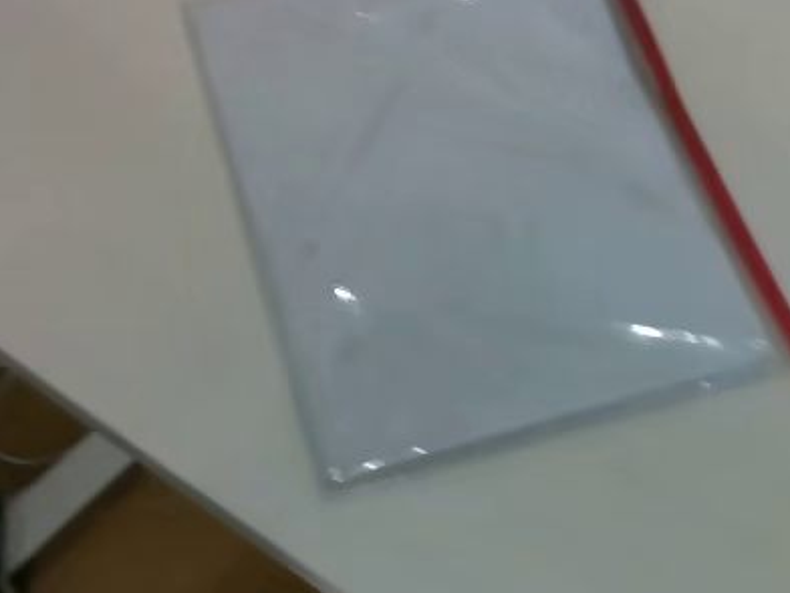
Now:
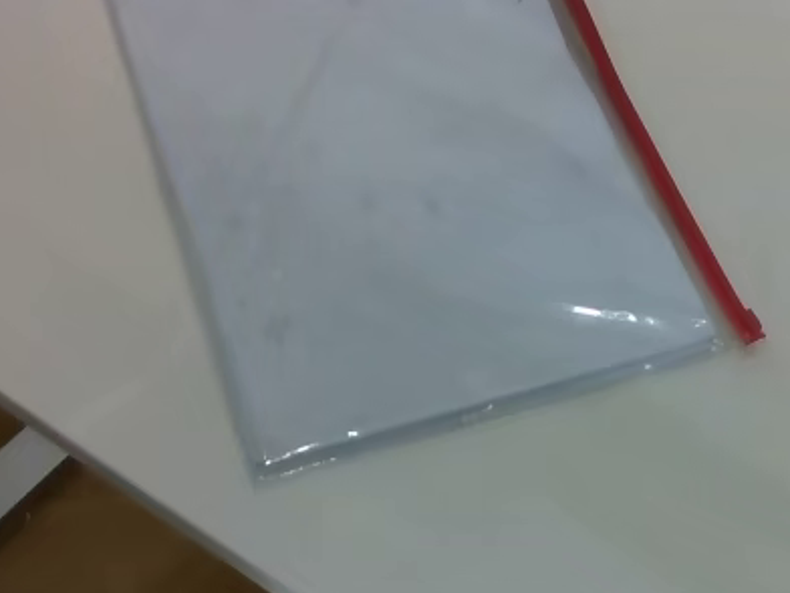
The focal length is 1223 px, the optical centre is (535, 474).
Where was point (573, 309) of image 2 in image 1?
[633, 329]
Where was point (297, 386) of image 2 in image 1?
[366, 404]
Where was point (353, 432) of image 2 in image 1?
[419, 449]
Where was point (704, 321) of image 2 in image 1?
[762, 341]
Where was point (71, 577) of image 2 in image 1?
[139, 572]
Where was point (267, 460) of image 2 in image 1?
[336, 477]
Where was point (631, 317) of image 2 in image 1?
[690, 337]
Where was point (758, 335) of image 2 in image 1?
out of view
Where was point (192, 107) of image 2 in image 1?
[268, 132]
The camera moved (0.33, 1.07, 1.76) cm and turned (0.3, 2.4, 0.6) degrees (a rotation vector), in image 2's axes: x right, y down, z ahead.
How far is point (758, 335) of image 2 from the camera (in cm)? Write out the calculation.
In image 1: out of view, so can't triangulate
Depth ≈ 56.3 cm
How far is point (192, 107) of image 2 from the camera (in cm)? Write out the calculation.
In image 1: (268, 132)
Lens distortion: small
Corrected for the turn = (268, 132) rotated by (-0.3, -2.4, -0.6) degrees = (211, 139)
Disparity in y = 139 - 107 = 32 px
Pixels from centre = 139 - 474 = -335 px
Depth = (focal length · move down - pixels from centre · move ahead) / disparity = (1223 · 1.07 - (-335) · 1.76) / 32 = (1308.61 - (-589.6)) / 32 = 1898.21 / 32 = 59.3 cm
